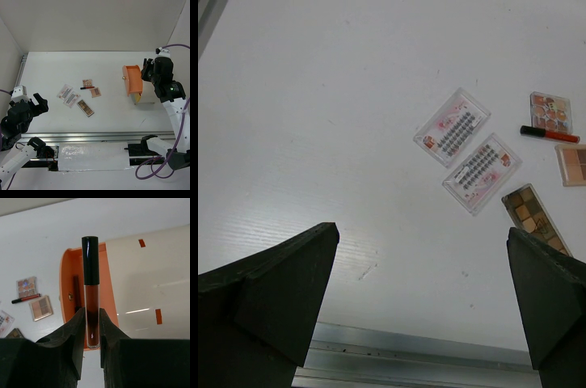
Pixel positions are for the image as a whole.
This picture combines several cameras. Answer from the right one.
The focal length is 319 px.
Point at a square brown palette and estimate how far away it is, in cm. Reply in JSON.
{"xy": [578, 164], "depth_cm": 50.9}
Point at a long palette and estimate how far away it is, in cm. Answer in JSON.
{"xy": [534, 218], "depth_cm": 45.9}
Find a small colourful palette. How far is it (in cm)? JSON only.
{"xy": [551, 112], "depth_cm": 52.3}
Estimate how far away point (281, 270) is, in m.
0.097
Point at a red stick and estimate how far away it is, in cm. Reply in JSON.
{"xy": [550, 135], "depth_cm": 50.4}
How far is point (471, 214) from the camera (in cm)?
43.9
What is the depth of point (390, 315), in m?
0.378
